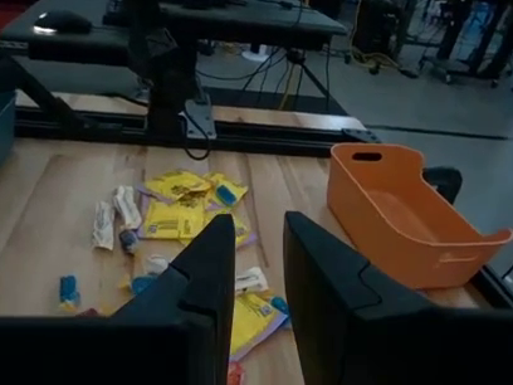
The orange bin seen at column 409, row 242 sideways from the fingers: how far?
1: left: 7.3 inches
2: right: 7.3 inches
2
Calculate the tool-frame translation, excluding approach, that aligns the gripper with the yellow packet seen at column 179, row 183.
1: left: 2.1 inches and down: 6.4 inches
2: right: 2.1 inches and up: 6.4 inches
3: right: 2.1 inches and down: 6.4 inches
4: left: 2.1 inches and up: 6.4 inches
1
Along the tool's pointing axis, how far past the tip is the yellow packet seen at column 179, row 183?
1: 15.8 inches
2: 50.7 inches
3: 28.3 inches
1
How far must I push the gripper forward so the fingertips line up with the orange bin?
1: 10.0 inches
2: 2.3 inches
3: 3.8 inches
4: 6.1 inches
1
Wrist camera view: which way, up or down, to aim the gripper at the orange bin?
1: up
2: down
2
